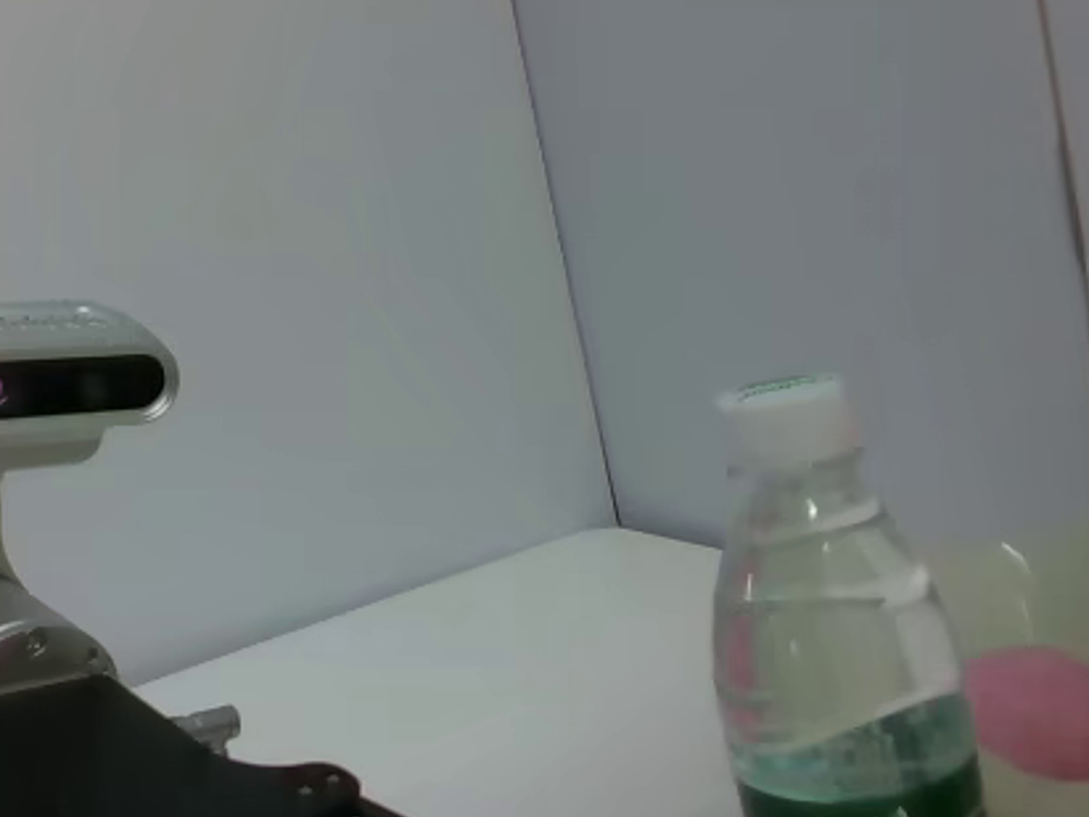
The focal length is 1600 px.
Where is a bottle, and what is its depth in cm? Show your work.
Position in the image: (849, 728)
Edges: (729, 740), (962, 695)
Apparent span = √((962 - 729)² + (740 - 695)²) = 237 px
Actual span ≈ 5.7 cm
Distance = focal length · actual span / apparent span = 1600 · 5.7 / 237 = 38.5 cm
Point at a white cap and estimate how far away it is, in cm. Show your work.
Position in the image: (788, 424)
Edges: (733, 437), (848, 407)
Apparent span = √((848 - 733)² + (437 - 407)²) = 119 px
Actual span ≈ 2.8 cm
Distance = focal length · actual span / apparent span = 1600 · 2.8 / 119 = 37.6 cm
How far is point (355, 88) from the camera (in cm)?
90.9
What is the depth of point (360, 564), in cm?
93.7
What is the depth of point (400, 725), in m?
0.73
